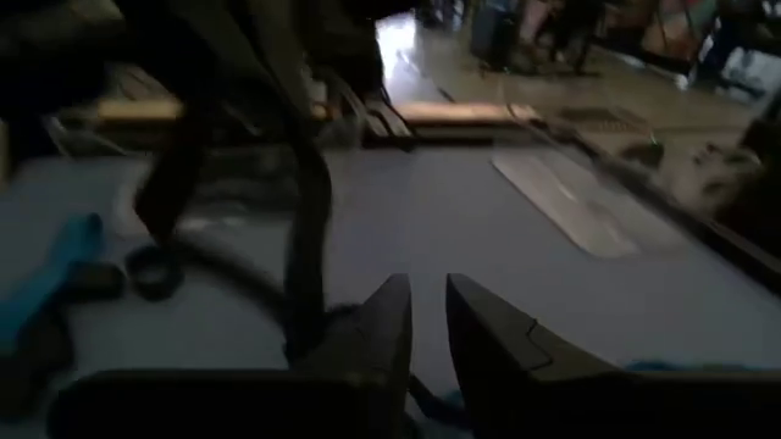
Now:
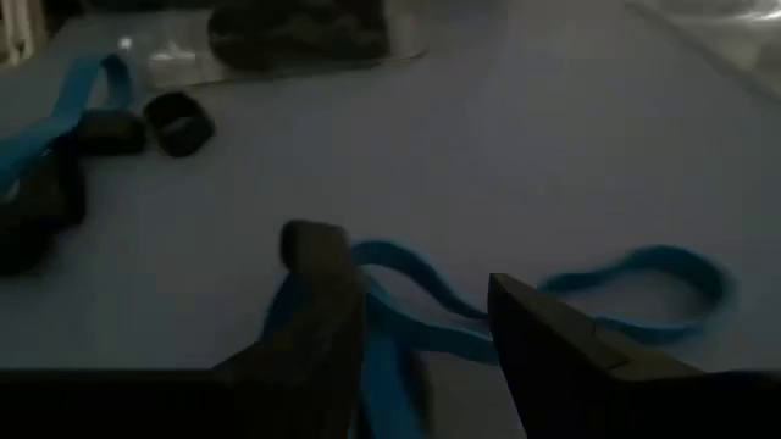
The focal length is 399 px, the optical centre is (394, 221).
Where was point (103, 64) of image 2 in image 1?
[84, 221]
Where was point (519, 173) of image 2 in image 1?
[418, 307]
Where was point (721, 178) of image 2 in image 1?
[545, 305]
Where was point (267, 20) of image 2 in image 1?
[225, 182]
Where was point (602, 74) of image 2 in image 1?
[472, 226]
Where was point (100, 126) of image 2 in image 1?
[85, 277]
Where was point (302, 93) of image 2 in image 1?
[253, 241]
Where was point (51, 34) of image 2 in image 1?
[11, 179]
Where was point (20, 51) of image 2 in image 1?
out of view
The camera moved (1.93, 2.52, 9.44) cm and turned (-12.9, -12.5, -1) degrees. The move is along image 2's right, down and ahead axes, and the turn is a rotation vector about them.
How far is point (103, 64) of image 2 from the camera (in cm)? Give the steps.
Same point in image 1: (84, 221)
Lens distortion: small
Without the rotation = (84, 221) rotated by (12.9, 12.5, 1) degrees = (200, 131)
Disparity in x = 200 − 103 = 97 px
Pixels from centre = 200 − 394 = -194 px
Depth = (focal length × move right − pixels from centre × move ahead) / disparity = (399 × 1.93 − (-194) × 9.44) / 97 = (770.07 − (-1831.36)) / 97 = 2601.43 / 97 = 26.8 cm
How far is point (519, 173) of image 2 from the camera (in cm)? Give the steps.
Same point in image 1: (418, 307)
Lens distortion: small
Without the rotation = (418, 307) rotated by (12.9, 12.5, 1) degrees = (506, 218)
Disparity in y = 218 − 173 = 45 px
Pixels from centre = 218 − 221 = -3 px
Depth = (focal length × move down − pixels from centre × move ahead) / disparity = (399 × 2.52 − (-3) × 9.44) / 45 = (1005.48 − (-28.32)) / 45 = 1033.8 / 45 = 23.0 cm
